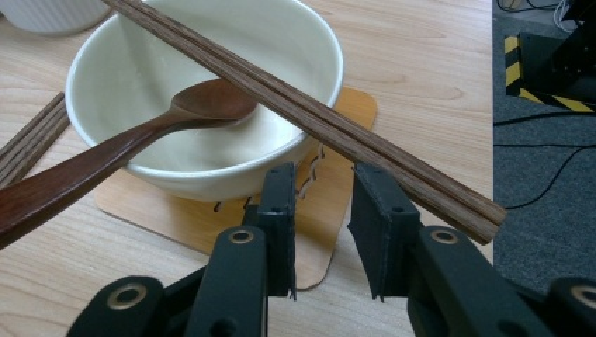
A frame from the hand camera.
[request] In three-dimensional space, how far apart are the white bowl @ (139, 63) and the wooden coaster @ (354, 106)?
[reply] 5.3 inches
[request] Who's farther from the camera here, pixel (398, 162) or pixel (78, 298)?
[reply] Pixel (78, 298)
[request] whats closer to the camera the wooden coaster @ (354, 106) or the white bowl @ (139, 63)
[reply] The white bowl
[request] What's the depth to the dark wooden spoon @ (106, 153)?
[reply] 4.0 inches
[request] In this picture, how far from the camera is pixel (376, 312)?
[reply] 5.9 inches
[request] which is deeper pixel (100, 277) or pixel (534, 89)
[reply] Pixel (534, 89)
